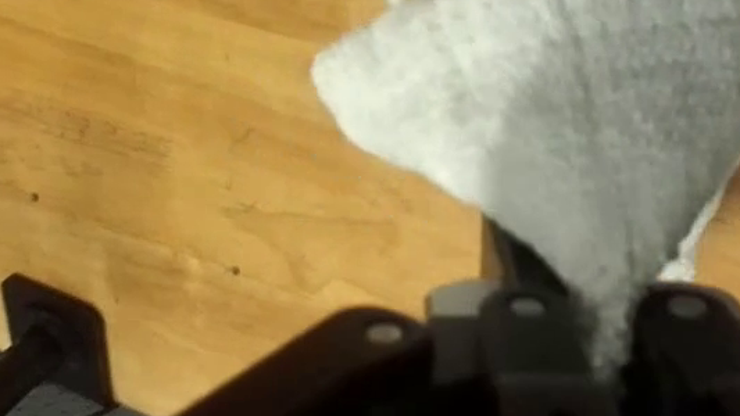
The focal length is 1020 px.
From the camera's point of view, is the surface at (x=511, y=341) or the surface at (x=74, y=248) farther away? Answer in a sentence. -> Given the surface at (x=74, y=248) and the surface at (x=511, y=341), the farther one from the lens is the surface at (x=74, y=248).
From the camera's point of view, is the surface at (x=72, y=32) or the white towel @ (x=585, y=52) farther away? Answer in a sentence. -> Given the white towel @ (x=585, y=52) and the surface at (x=72, y=32), the farther one from the lens is the surface at (x=72, y=32).
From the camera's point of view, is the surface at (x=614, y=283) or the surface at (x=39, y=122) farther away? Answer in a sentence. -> Given the surface at (x=39, y=122) and the surface at (x=614, y=283), the farther one from the lens is the surface at (x=39, y=122).
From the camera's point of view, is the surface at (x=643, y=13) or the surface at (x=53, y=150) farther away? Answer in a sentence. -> Given the surface at (x=53, y=150) and the surface at (x=643, y=13), the farther one from the lens is the surface at (x=53, y=150).
